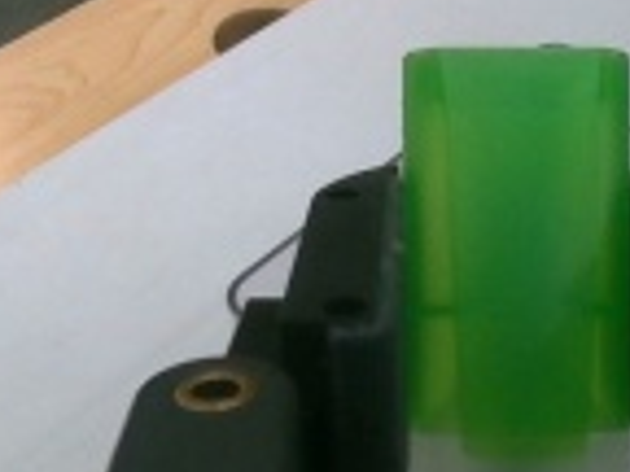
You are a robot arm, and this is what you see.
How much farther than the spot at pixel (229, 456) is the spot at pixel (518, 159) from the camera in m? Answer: 0.020
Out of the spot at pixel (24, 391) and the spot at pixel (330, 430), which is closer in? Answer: spot at pixel (330, 430)
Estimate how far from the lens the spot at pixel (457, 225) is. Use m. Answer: 0.088
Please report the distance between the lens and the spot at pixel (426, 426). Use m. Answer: 0.085
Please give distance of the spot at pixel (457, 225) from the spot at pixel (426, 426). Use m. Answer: 0.019
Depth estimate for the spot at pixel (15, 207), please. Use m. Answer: 0.378
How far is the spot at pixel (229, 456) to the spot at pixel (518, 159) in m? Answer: 0.040
